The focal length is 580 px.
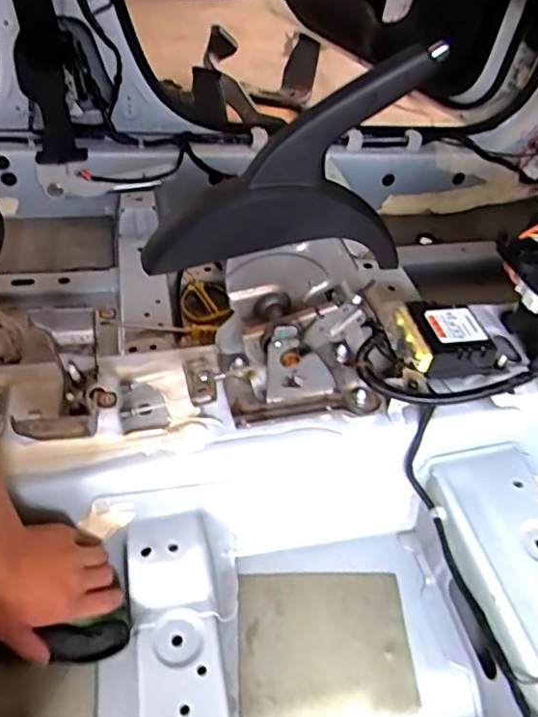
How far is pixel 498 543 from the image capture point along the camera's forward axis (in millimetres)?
628

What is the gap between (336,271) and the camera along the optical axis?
0.638 m

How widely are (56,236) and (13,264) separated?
0.349 ft

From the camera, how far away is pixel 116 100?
109.9 centimetres

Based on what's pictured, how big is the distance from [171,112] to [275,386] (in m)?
0.747

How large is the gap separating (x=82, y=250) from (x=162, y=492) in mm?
620

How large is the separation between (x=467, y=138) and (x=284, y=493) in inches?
38.52

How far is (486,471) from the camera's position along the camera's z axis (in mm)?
692

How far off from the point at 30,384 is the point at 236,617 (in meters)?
0.348

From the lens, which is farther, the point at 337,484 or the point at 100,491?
the point at 337,484

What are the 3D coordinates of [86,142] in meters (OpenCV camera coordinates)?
(-0.359, -0.425, 1.106)

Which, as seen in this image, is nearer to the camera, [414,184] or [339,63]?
[414,184]

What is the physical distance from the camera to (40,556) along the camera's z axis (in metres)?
0.520

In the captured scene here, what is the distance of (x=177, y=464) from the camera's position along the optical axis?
62.1 centimetres

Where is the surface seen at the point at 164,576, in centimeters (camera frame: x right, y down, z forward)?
(-10.8, 22.5, 60.2)

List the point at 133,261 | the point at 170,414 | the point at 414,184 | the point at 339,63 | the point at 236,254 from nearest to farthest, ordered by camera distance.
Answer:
the point at 236,254 < the point at 170,414 < the point at 133,261 < the point at 414,184 < the point at 339,63

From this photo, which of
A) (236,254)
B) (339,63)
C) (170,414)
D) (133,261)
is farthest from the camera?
(339,63)

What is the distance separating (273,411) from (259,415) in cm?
1.6

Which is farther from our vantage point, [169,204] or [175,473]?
[169,204]

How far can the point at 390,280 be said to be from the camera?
3.050ft

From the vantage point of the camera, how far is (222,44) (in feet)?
7.557

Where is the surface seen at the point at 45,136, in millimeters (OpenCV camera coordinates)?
(-421, -419, 1060)

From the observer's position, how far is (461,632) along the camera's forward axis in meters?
0.640
